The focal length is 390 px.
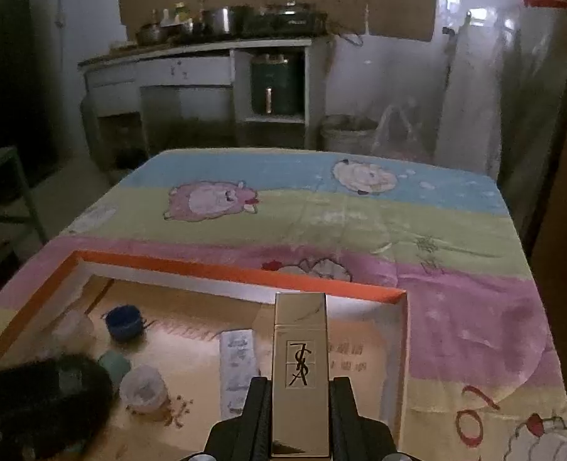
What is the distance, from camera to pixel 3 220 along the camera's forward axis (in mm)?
1583

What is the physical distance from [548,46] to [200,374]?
4.778 feet

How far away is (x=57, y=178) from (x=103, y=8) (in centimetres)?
117.2

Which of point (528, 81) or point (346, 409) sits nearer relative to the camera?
point (346, 409)

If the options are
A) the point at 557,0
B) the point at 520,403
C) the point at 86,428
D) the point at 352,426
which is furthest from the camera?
the point at 557,0

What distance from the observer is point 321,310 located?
12.9 cm

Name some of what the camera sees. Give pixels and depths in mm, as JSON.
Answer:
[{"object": "gold rectangular lipstick case", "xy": [299, 367], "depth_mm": 114}]

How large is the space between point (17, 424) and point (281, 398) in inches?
3.44

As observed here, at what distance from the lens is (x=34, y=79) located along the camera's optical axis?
220.1 centimetres

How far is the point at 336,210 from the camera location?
1.399ft

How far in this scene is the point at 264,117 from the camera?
5.628ft

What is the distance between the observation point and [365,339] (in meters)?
0.261

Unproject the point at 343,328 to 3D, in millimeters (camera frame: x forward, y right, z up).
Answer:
(272, 43, -70)

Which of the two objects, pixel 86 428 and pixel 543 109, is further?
pixel 543 109

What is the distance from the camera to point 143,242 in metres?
0.395

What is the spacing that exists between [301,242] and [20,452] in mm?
312

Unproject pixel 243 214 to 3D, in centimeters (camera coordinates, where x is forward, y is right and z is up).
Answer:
(43.0, -4.4, 1.8)

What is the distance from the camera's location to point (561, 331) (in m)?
0.673
